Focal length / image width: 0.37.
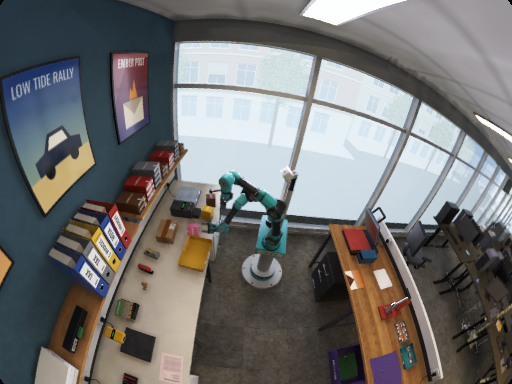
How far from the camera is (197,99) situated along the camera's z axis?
1552.3 centimetres

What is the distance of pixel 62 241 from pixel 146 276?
2.742 ft

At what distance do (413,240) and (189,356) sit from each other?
3.182 meters

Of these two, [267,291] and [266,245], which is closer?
[266,245]

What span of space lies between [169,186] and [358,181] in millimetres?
13407

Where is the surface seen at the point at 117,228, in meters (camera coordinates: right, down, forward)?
(-0.748, 0.197, 0.831)

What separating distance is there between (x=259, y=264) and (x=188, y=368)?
5.014ft

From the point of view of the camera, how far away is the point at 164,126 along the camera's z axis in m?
1.812

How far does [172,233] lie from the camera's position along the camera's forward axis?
155.5 cm

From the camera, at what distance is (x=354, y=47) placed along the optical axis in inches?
55.11

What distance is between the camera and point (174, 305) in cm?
113.2

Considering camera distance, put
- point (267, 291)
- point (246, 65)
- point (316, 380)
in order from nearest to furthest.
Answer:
point (316, 380), point (267, 291), point (246, 65)

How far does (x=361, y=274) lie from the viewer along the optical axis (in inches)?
60.33

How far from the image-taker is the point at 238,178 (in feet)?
3.995

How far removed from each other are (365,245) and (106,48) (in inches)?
107.36

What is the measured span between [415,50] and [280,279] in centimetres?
283.6

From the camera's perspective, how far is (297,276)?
7.928 feet

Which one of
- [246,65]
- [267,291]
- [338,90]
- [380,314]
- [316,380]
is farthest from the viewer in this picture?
[338,90]

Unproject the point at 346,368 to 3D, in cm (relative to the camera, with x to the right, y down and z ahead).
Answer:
(102.6, 200.2, 132.4)

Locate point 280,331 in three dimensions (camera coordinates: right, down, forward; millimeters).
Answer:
(281, 1602, 1775)

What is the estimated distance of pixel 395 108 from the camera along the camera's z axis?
14.424m

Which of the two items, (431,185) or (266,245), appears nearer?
(266,245)
